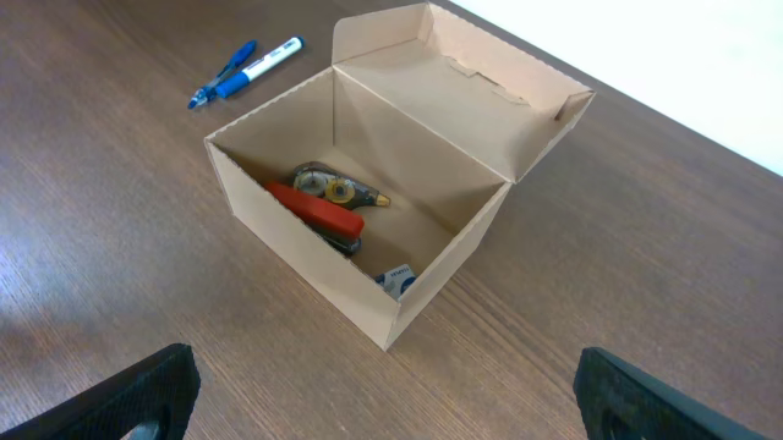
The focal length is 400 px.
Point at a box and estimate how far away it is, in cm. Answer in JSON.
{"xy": [433, 114], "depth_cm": 34.0}
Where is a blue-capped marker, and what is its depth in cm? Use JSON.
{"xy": [257, 69], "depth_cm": 47.8}
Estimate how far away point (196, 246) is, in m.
0.354
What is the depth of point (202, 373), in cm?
29.7
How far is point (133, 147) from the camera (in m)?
0.410
